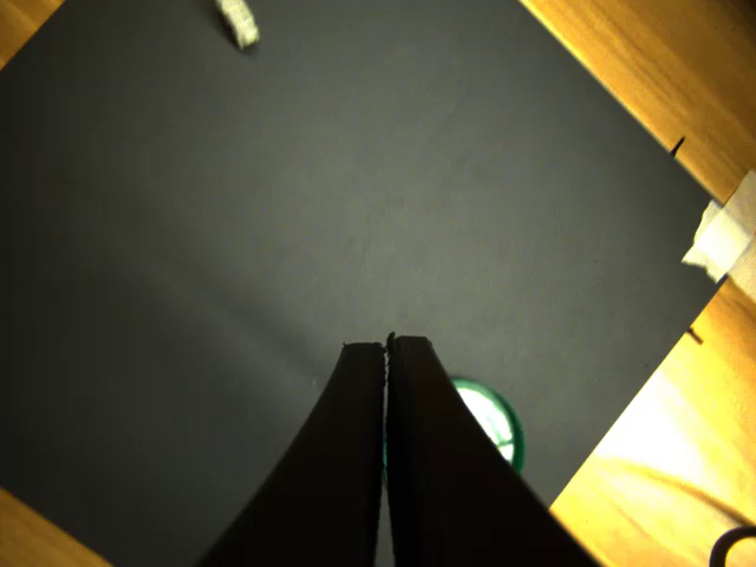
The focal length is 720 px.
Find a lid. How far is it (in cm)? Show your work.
Pixel: (496, 418)
Endpoints: (470, 379), (523, 456)
Span in pixels = √((523 - 470)² + (456 - 379)²) = 93 px
True span ≈ 4.8 cm
Depth = focal length · true span / span in pixels = 720 · 4.8 / 93 = 37.2 cm
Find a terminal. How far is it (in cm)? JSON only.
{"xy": [240, 20], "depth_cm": 31.4}
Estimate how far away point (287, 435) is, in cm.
34.5
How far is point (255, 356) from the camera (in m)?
0.340
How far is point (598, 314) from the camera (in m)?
0.361
